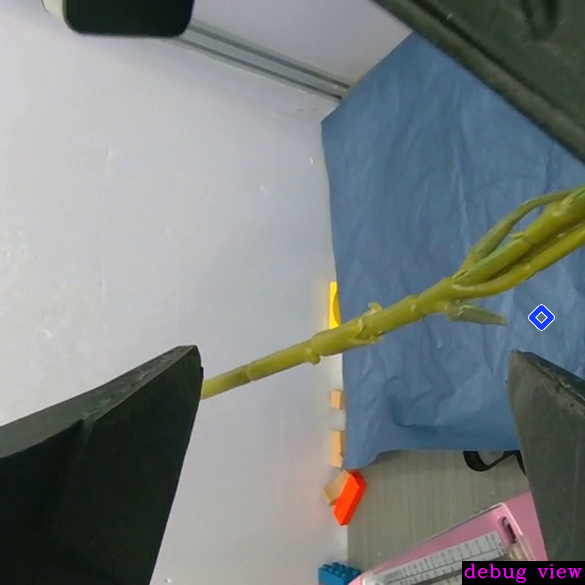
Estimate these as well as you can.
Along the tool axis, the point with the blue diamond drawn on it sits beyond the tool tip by 8.6 in.
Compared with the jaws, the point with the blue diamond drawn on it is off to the right.
